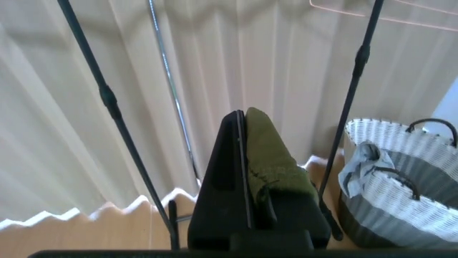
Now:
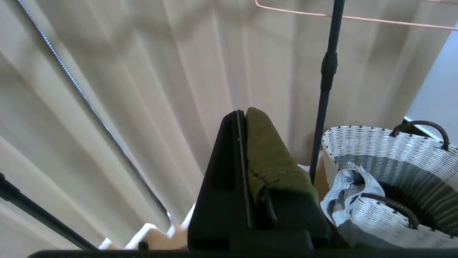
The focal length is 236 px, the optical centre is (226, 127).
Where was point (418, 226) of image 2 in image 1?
[421, 197]
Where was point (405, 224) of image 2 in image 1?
[409, 196]
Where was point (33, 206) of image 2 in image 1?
[126, 129]
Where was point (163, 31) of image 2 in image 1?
[233, 16]
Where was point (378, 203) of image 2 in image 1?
[388, 177]
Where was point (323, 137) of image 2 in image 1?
[346, 126]
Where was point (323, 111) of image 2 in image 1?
[351, 95]
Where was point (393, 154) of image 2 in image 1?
[407, 150]
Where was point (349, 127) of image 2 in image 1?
[370, 121]
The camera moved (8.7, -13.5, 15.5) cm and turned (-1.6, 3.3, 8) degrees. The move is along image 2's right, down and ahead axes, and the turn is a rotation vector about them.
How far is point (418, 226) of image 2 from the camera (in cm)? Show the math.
Match in image 1: (421, 197)
Lens distortion: small
Corrected for the turn = (421, 197) rotated by (1.6, -3.3, -8) degrees = (405, 162)
Disparity in y = 162 - 226 = -64 px
Pixels from centre = 162 - 127 = 35 px
Depth = (focal length * move down - pixels from centre * move ahead) / disparity = (236 * (-13.5) - 35 * 15.5) / (-64) = (-3186 - 542.5) / (-64) = -3728.5 / (-64) = 58.3 cm
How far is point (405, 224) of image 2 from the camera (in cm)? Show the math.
Match in image 1: (409, 196)
Lens distortion: small
Corrected for the turn = (409, 196) rotated by (1.6, -3.3, -8) degrees = (394, 162)
Disparity in y = 162 - 224 = -62 px
Pixels from centre = 162 - 127 = 35 px
Depth = (focal length * move down - pixels from centre * move ahead) / disparity = (236 * (-13.5) - 35 * 15.5) / (-62) = (-3186 - 542.5) / (-62) = -3728.5 / (-62) = 60.1 cm
